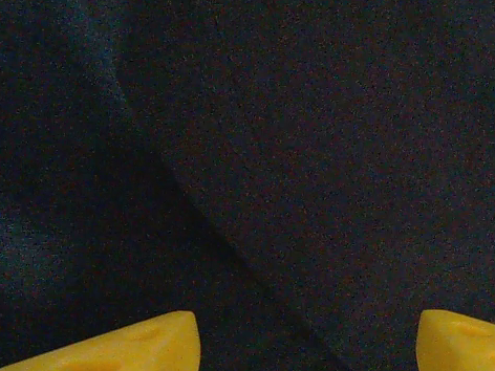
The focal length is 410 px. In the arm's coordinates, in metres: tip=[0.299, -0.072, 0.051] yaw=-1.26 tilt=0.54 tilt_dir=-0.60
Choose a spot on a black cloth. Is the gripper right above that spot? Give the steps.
Black cloth: at (364, 137)
Going straight down, the gripper lands at: (261, 284)
Error right in the picture ~ 0.035 m
Error up in the picture ~ 0.042 m
Picture right, in the arm's axes = (cos(yaw), sin(yaw)) = (cos(-1.26), sin(-1.26)) = (0.306, -0.952)
Picture up, in the arm's axes = (-sin(yaw), cos(yaw)) = (0.952, 0.306)
Move = error right * picture right + error up * picture up = 0.035 * (0.306, -0.952) + 0.042 * (0.952, 0.306) = (0.051, -0.020) m
Target = tip + move = (0.299, -0.072) + (0.051, -0.020) = (0.350, -0.092) m
Distance to move = sqrt(0.051**2 + (-0.020)**2) = 0.055 m
Lined up (within 0.02 m)? 0.055 >= 0.02, so no
